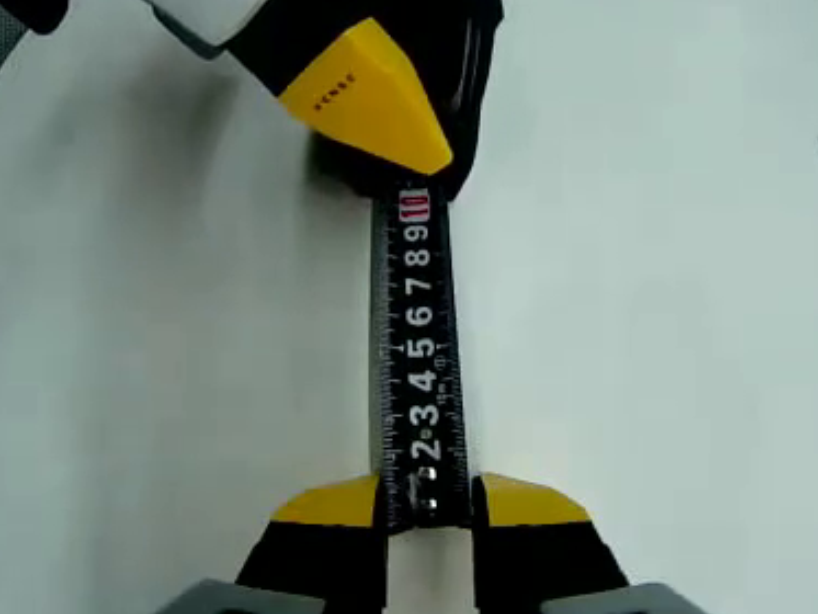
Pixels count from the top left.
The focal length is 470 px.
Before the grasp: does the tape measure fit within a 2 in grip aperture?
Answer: Yes
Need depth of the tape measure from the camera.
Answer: The distance between the lens and the tape measure is 4.3 in.
